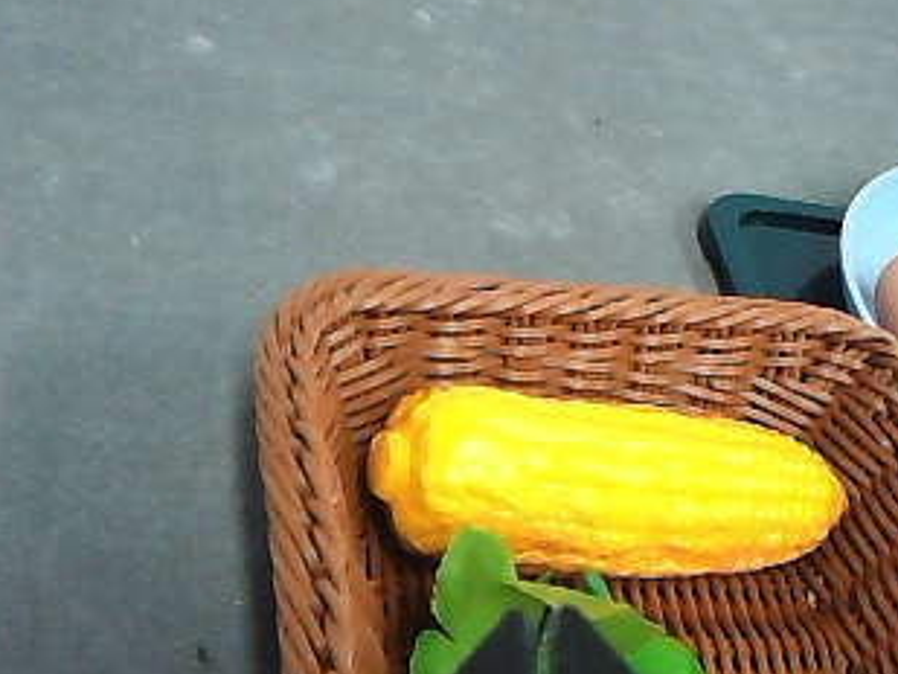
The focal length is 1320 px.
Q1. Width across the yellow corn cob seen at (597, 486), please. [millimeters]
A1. 42 mm

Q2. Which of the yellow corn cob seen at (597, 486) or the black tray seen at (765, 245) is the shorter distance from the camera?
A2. the yellow corn cob

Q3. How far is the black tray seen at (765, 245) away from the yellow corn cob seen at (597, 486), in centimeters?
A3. 21.9 cm

